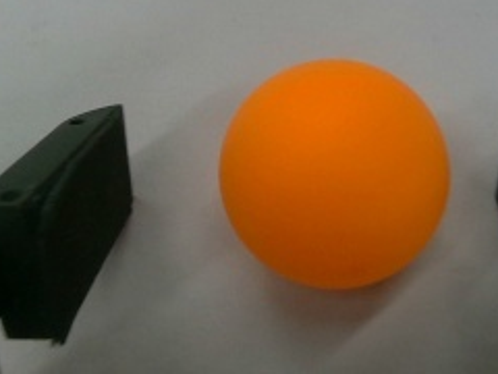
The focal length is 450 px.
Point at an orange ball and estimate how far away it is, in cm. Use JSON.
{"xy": [333, 169], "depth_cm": 6.6}
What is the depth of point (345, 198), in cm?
6.6
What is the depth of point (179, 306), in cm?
8.9
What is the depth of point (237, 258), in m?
0.09
